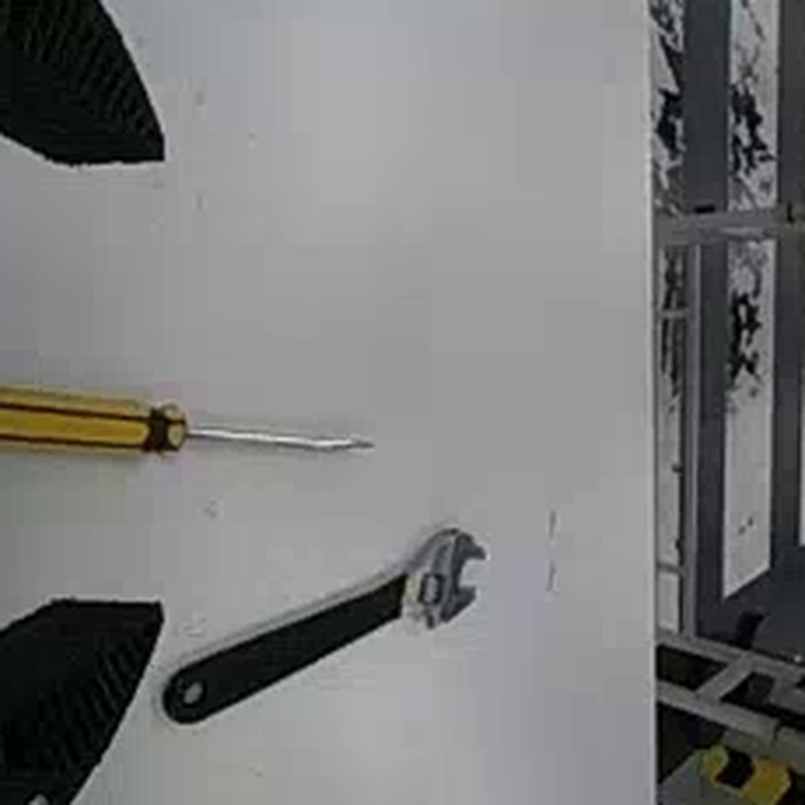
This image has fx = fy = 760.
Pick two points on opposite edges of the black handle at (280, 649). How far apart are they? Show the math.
Physical size: about 13.1 cm
Opposite edges: (164, 708), (405, 588)
Size in the image = sqrt((405 - 164)^2 + (708 - 588)^2) = 269 px
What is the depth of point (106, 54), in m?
0.14
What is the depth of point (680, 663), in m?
2.31
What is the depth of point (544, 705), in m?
0.51
